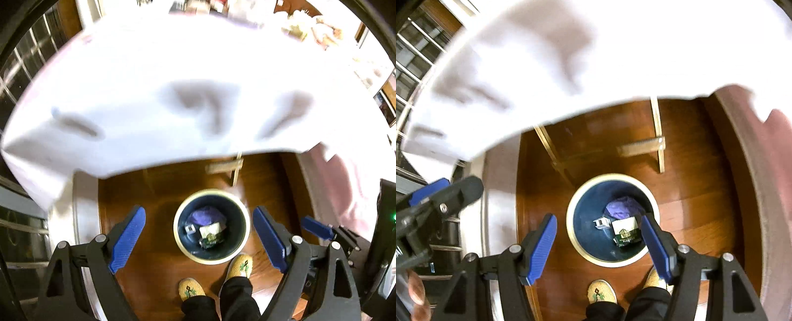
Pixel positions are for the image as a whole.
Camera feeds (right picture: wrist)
<question>Which has more distance from the camera: the purple crumpled wrapper at pixel 623,208 or the white tablecloth at pixel 598,42? Answer in JSON.</question>
<answer>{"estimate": "purple crumpled wrapper"}</answer>
<question>At what distance from the camera does the small white carton at pixel 601,223 appear (cm)? Roughly is fine. Answer in JSON.</question>
<answer>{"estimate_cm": 54}</answer>
<question>How much more depth does point 466,138 have than point 644,62 (cm)? Roughly is fine. Answer in JSON.</question>
<answer>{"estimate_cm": 7}</answer>
<question>How far away does the crossbar at pixel 658,144 sit from the point where this was shot (cm)? Roughly is fine. Answer in JSON.</question>
<answer>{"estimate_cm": 51}</answer>
